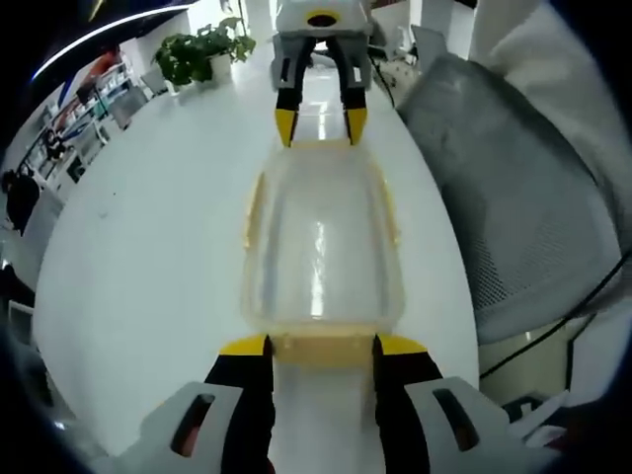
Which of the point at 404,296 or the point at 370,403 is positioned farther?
the point at 404,296

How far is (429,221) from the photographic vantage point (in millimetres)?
215

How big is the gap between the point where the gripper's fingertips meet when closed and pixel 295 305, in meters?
0.045

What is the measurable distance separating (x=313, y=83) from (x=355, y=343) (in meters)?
0.574

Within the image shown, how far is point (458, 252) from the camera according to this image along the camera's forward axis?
0.194m

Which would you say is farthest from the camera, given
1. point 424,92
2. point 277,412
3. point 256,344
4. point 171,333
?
point 424,92

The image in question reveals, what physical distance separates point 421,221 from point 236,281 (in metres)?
0.203

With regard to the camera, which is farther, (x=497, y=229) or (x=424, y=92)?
(x=424, y=92)

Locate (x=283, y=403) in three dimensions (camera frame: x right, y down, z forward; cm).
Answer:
(-3.0, 13.5, 13.0)

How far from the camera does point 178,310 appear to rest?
16.8 centimetres

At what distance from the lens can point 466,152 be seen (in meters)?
0.228

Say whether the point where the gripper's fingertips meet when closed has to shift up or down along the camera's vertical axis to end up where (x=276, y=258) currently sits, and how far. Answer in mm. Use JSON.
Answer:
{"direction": "up", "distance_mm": 31}

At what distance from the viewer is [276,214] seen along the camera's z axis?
21.5 centimetres

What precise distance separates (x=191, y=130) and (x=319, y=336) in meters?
0.474

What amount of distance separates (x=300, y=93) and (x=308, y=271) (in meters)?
0.174

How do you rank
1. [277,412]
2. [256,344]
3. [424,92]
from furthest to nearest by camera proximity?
[424,92] → [277,412] → [256,344]

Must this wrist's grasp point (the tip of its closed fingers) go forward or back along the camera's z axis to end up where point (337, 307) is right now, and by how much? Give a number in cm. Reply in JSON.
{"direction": "forward", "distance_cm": 3.9}

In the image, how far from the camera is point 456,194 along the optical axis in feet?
0.780

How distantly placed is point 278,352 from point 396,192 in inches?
8.30

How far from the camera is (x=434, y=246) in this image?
7.84 inches

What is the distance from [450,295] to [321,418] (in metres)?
0.162

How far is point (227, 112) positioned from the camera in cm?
37.8

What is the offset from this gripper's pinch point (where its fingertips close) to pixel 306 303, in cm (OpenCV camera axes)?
(-0.9, 0.3, 4.1)

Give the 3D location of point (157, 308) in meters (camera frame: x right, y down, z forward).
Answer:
(-0.178, 0.077, 0.167)

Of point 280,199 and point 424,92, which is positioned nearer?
point 280,199

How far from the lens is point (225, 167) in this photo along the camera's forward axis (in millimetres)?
270

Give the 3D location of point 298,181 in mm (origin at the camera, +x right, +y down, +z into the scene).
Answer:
(-23, -58, 210)
